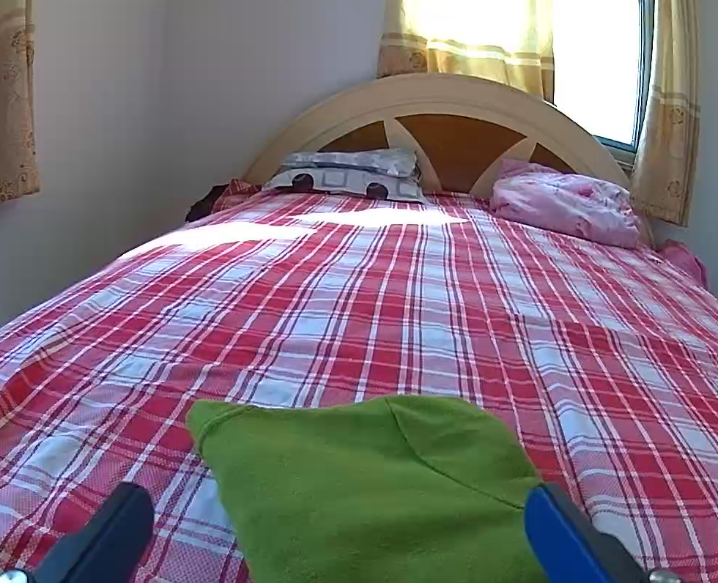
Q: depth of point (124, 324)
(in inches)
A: Roughly 21.1 in.
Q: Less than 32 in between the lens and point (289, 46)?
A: No.
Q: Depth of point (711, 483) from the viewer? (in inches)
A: Roughly 12.2 in.
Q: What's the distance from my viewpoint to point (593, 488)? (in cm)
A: Roughly 32.3 cm.
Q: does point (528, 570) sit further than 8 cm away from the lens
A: Yes.
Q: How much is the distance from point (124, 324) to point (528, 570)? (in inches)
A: Roughly 21.3 in.
